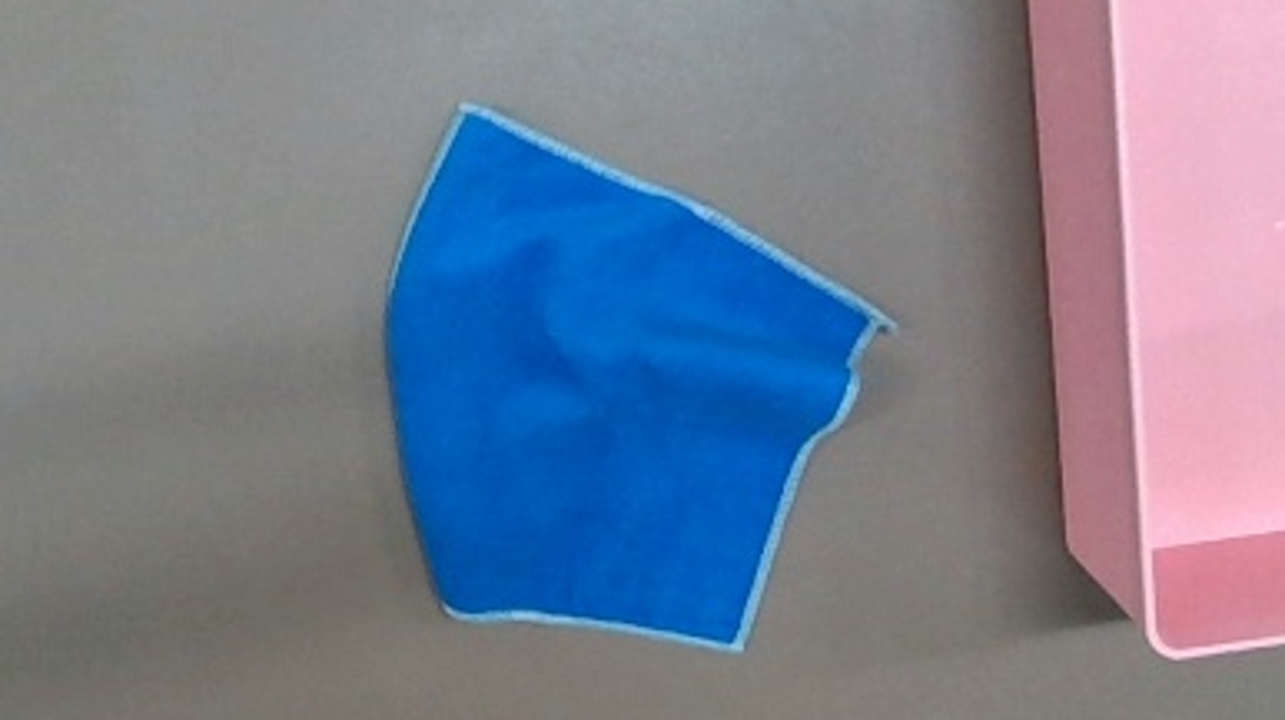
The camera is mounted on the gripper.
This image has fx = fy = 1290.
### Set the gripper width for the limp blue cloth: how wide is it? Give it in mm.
214 millimeters

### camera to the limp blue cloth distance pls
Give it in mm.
607 millimeters

